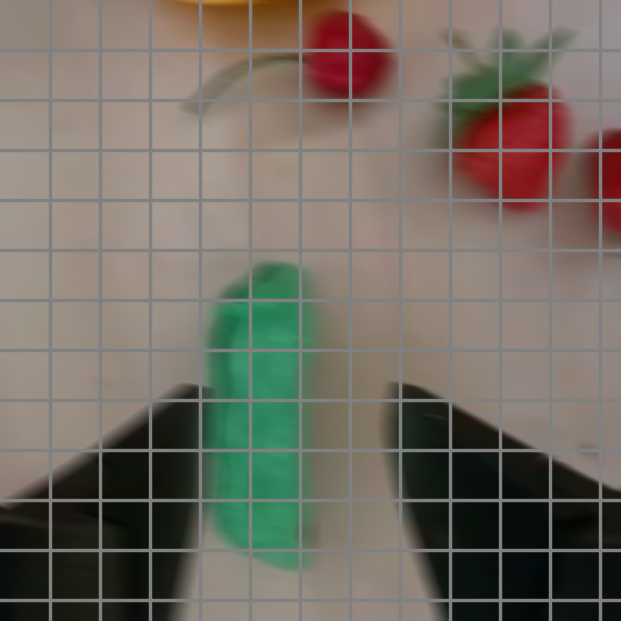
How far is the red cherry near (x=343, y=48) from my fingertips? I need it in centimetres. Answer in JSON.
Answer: {"result_cm": 11.8}
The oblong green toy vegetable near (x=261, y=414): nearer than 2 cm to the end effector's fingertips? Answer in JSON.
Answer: {"result": false}
